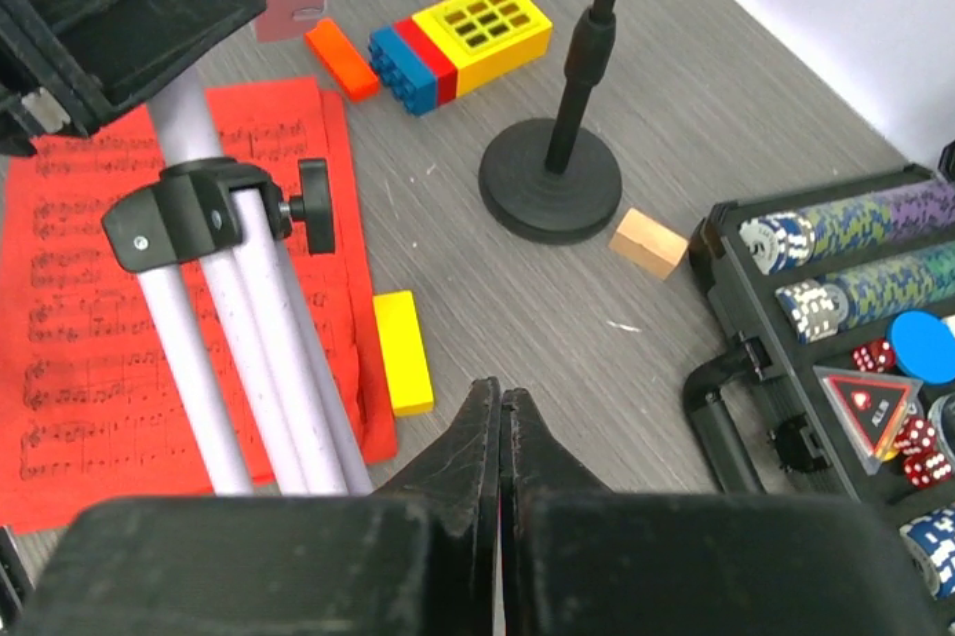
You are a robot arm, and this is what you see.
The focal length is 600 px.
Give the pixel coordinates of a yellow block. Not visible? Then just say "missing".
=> (401, 351)
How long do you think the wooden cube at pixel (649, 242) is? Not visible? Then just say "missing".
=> 5.1 cm.
